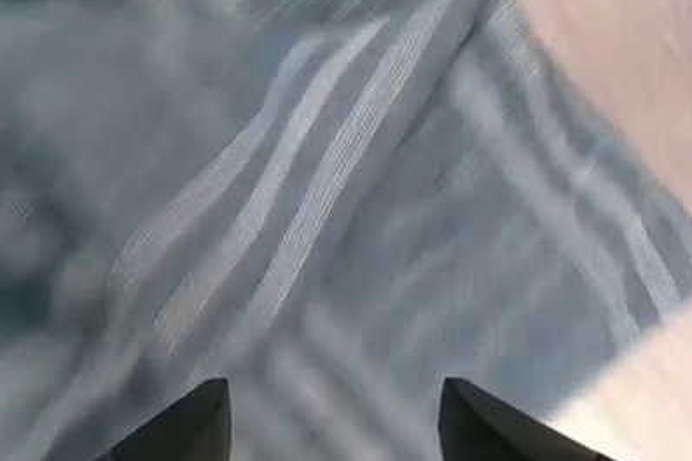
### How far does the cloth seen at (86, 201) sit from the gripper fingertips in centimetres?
11.2 cm

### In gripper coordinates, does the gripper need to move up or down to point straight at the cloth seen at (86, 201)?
up

